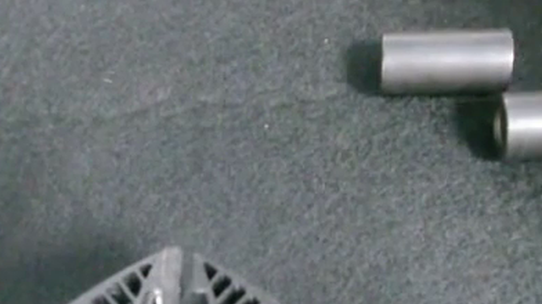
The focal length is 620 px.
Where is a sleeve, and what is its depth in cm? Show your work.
Position in the image: (447, 62)
Edges: (380, 64), (513, 60)
Apparent span = sqrt((513 - 380)^2 + (64 - 60)^2) = 133 px
True span ≈ 3.5 cm
Distance = focal length * true span / apparent span = 620 * 3.5 / 133 = 16.3 cm
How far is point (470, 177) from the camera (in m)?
0.170
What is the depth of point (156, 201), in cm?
18.9
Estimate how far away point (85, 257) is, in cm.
18.7
